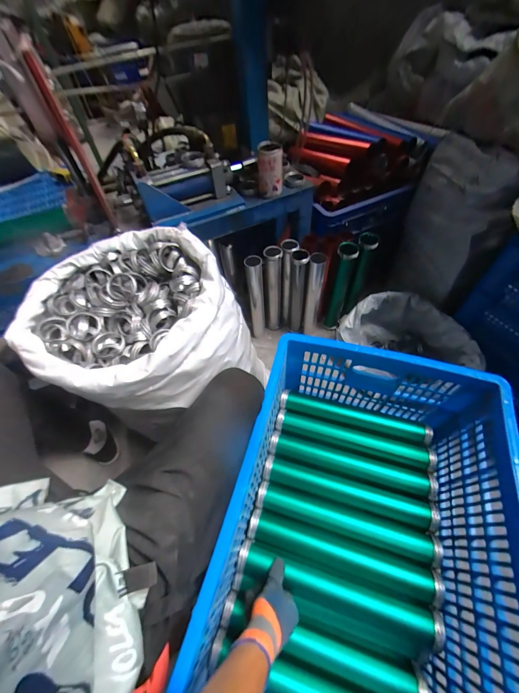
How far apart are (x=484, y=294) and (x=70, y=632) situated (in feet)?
3.291

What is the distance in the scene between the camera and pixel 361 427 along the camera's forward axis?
0.672 m

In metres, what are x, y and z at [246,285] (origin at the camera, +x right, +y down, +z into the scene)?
(-0.051, -0.236, 1.066)

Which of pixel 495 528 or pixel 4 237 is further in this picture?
pixel 4 237

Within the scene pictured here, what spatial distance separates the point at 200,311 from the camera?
46.8 centimetres

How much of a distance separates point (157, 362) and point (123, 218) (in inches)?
21.41

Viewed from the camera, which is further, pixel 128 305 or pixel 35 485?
pixel 128 305

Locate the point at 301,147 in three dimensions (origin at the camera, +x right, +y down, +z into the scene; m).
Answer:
(0.149, -0.712, 0.991)

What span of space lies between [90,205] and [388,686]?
42.72 inches

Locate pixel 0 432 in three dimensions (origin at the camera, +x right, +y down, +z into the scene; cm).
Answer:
(-45.2, 14.9, 48.3)

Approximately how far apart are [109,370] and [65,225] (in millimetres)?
465

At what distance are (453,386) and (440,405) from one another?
9.1 cm

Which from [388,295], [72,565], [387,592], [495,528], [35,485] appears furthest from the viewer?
[388,295]

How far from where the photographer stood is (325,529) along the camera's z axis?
0.565 m

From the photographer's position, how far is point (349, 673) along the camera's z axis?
484mm

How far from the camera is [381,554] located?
541 millimetres

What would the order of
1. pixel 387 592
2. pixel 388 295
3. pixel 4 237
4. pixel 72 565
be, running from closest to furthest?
pixel 72 565, pixel 387 592, pixel 4 237, pixel 388 295

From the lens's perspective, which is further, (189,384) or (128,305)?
(128,305)

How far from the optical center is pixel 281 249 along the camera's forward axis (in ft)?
2.744

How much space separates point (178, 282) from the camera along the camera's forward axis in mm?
541

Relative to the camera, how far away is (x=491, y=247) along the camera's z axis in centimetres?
75.1

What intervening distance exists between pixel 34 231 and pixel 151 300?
39.3 cm

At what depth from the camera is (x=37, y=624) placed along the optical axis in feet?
0.631
